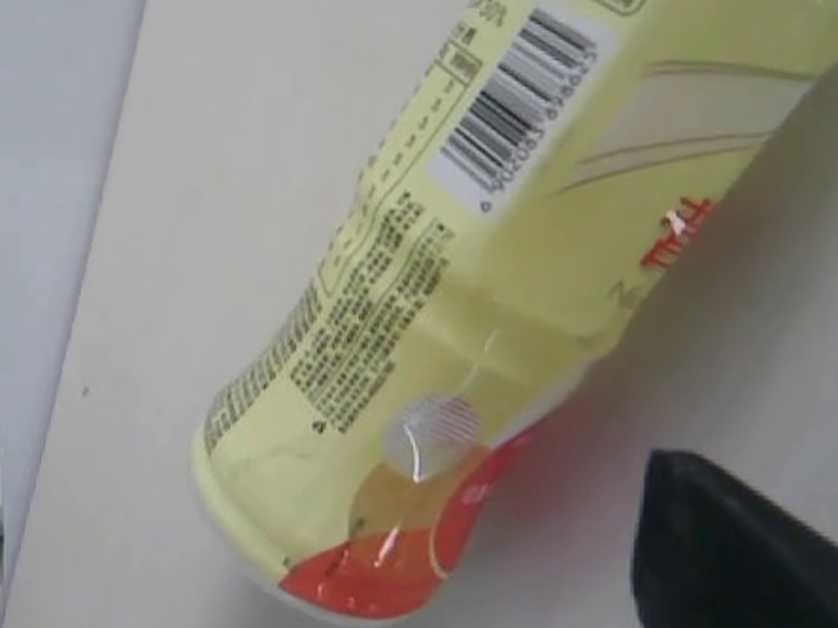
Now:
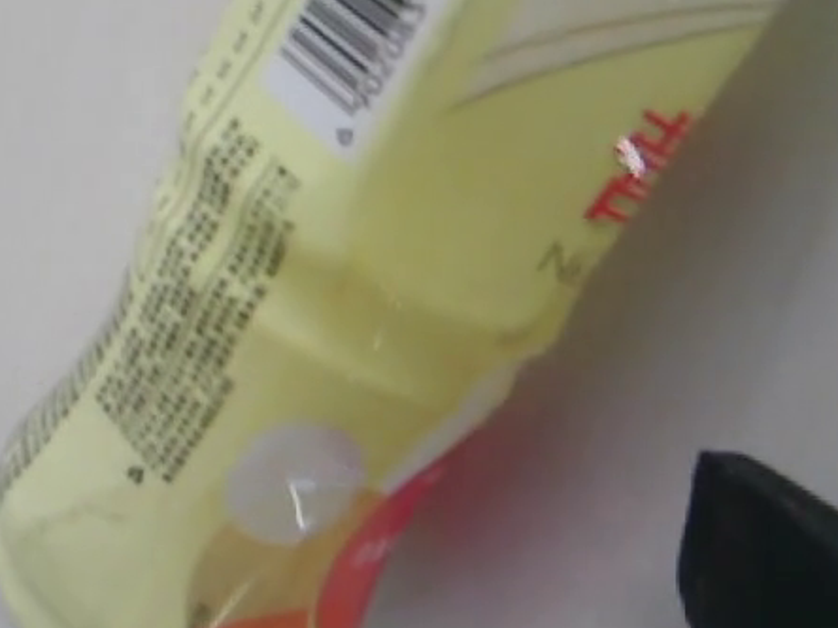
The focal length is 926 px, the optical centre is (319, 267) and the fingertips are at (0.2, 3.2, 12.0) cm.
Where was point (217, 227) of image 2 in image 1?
[390, 261]
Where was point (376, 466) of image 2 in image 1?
[487, 429]
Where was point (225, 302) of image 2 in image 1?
[393, 311]
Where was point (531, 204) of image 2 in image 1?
[605, 254]
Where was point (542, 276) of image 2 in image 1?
[609, 302]
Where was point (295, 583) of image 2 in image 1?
[423, 510]
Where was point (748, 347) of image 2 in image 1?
[751, 369]
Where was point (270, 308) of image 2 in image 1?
[425, 316]
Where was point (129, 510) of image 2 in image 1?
[313, 451]
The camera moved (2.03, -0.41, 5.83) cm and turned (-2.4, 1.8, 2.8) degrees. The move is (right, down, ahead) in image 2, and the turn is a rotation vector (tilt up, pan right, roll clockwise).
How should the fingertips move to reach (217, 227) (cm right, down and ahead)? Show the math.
Same point in image 1: (390, 261)
Lens distortion: small
With the camera's turn undone = (390, 261) rotated by (2.4, -1.8, -2.8) degrees = (360, 219)
Disparity in x = 360 - 217 = 143 px
Pixels from centre = 360 - 319 = 41 px
Depth = (focal length · move right - pixels from centre · move ahead) / disparity = (926 · 2.03 - 41 · 5.83) / 143 = (1879.78 - 239.03) / 143 = 1640.75 / 143 = 11.5 cm
Right of the camera = (x - centre x) · depth / focal length = (217 - 319) · 11.5 / 926 = -1.3 cm
Down from the camera = (y - centre y) · depth / focal length = (227 - 267) · 11.5 / 926 = -0.5 cm
Offset = (right, down, depth) - fingertips = (-1.3, -0.5, 11.5) - (0.2, 3.2, 12.0) = (-1.5, -3.7, -0.5) cm
Between the fingers? no
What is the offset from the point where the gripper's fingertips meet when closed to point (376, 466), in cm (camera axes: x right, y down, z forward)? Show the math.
Same point in image 1: (487, 429)
Lens distortion: small
With the camera's turn undone = (487, 429) rotated by (2.4, -1.8, -2.8) degrees = (463, 381)
Disparity in x = 463 - 376 = 87 px
Pixels from centre = 463 - 319 = 144 px
Depth = (focal length · move right - pixels from centre · move ahead) / disparity = (926 · 2.03 - 144 · 5.83) / 87 = (1879.78 - 839.52) / 87 = 1040.26 / 87 = 12.0 cm
Right of the camera = (x - centre x) · depth / focal length = (376 - 319) · 12.0 / 926 = 0.7 cm
Down from the camera = (y - centre y) · depth / focal length = (466 - 267) · 12.0 / 926 = 2.6 cm
Offset = (right, down, depth) - fingertips = (0.7, 2.6, 12.0) - (0.2, 3.2, 12.0) = (0.5, -0.6, 0.0) cm
Between the fingers? yes
